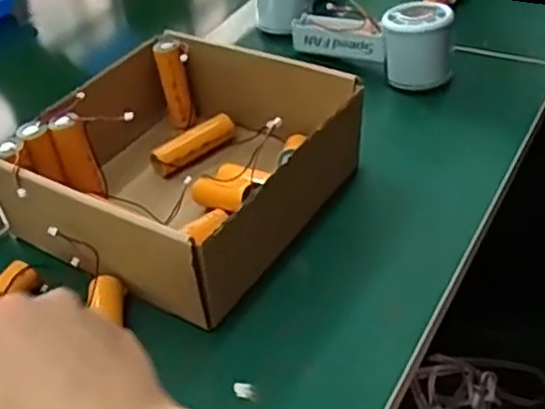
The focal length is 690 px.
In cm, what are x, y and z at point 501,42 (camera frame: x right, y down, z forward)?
(21.5, -15.3, 66.2)

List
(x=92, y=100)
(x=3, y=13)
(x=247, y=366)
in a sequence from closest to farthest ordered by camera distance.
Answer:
1. (x=247, y=366)
2. (x=92, y=100)
3. (x=3, y=13)

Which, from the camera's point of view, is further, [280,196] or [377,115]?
[377,115]

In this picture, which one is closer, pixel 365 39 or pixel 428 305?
pixel 428 305

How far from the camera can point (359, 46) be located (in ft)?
2.032

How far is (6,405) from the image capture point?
0.271m

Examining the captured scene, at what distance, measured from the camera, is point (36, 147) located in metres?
0.466

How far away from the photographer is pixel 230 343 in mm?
406

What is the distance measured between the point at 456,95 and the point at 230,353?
32.6 cm

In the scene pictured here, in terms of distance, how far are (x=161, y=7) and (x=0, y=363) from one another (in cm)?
148.5

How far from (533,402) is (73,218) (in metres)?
0.967

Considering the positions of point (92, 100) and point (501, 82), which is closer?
point (92, 100)

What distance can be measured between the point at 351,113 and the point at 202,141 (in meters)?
0.124

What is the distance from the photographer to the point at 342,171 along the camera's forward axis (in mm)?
506

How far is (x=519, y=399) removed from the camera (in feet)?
3.825

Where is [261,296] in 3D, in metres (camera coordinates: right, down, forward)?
(-0.007, 0.057, 0.431)

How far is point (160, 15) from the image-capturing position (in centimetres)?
167.2

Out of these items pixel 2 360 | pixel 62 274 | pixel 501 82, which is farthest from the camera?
pixel 501 82

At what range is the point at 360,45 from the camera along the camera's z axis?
24.39 inches

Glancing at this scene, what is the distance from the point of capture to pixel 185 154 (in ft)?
1.728

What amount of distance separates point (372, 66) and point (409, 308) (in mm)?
285

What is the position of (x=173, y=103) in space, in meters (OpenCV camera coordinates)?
(-0.082, -0.083, 0.564)
